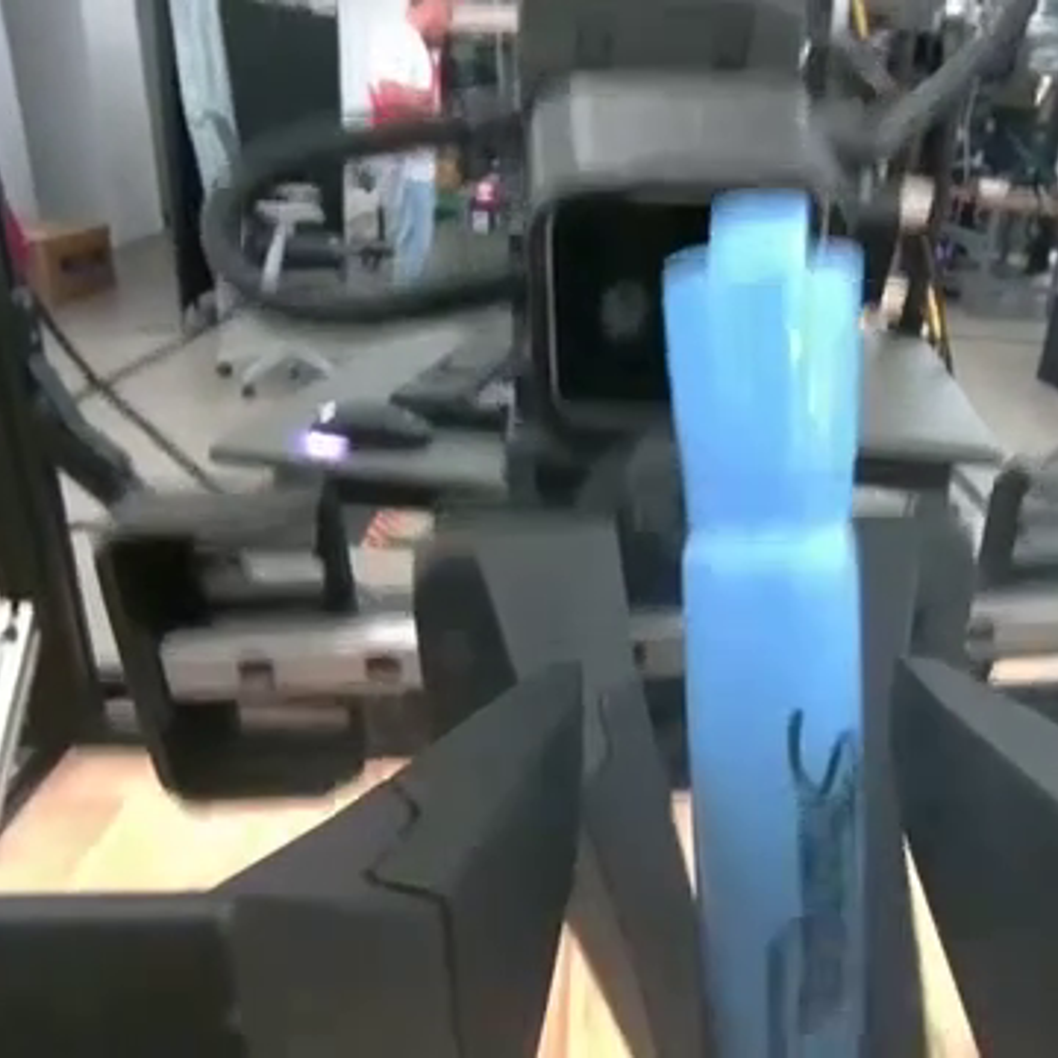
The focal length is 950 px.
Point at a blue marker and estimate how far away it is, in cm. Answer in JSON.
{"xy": [765, 289], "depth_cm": 7.6}
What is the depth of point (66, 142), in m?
4.410
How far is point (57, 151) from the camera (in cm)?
442.5
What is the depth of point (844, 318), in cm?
7.8
